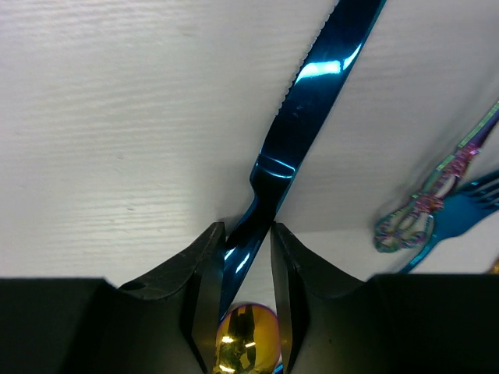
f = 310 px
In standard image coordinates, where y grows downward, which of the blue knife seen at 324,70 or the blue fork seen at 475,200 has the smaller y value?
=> the blue knife
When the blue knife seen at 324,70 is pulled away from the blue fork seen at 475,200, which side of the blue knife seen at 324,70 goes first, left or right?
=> left
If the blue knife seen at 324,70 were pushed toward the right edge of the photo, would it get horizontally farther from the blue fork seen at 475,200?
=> no
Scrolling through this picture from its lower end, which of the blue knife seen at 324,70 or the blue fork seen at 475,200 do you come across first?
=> the blue fork
